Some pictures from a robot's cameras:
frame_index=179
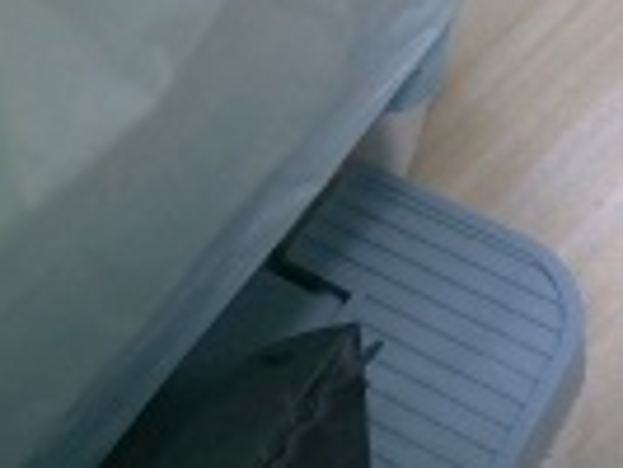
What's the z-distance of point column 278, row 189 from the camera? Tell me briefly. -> Close to 86 millimeters.
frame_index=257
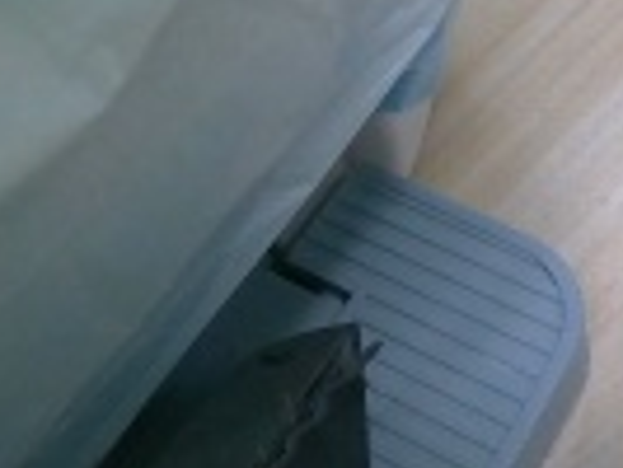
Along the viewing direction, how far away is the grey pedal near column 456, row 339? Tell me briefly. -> 116 millimeters from the camera.
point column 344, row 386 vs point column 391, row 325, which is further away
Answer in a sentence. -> Point column 391, row 325 is more distant.
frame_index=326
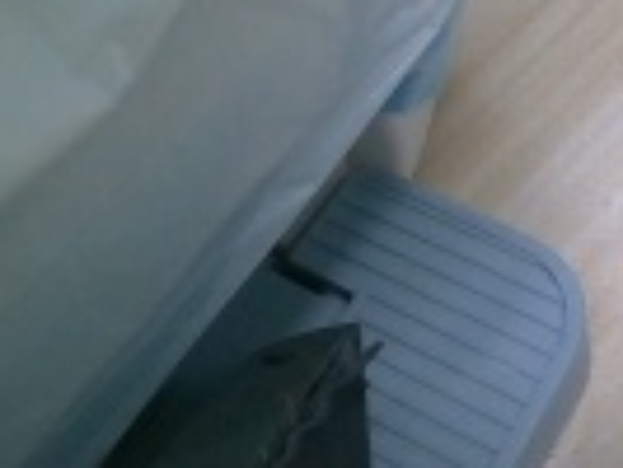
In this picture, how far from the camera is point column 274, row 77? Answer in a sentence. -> The depth is 91 millimeters.
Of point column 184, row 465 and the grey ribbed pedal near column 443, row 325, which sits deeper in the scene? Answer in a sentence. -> The grey ribbed pedal near column 443, row 325, it's more distant.
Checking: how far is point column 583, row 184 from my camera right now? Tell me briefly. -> 136 millimeters, roughly.
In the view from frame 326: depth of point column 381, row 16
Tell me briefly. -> Maybe 90 millimeters.
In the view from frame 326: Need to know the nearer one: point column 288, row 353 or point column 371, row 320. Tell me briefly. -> Point column 288, row 353, I think.
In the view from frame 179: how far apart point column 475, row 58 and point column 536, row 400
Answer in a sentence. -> It comes to 64 millimeters.
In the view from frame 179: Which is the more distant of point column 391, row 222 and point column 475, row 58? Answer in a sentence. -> My answer is point column 475, row 58.
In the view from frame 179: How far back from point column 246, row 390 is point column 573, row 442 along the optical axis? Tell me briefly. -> Approximately 30 millimeters.
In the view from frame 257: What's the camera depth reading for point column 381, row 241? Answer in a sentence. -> I'd say 127 millimeters.
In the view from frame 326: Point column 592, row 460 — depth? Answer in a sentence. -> The camera is 113 millimeters from point column 592, row 460.
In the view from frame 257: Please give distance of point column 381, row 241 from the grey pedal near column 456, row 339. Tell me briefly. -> Around 17 millimeters, point to point.
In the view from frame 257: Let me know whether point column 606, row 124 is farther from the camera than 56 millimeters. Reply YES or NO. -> YES.
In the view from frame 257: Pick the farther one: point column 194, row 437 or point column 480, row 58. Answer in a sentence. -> Point column 480, row 58 lies farther out.
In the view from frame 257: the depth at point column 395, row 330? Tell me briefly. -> 119 millimeters, roughly.
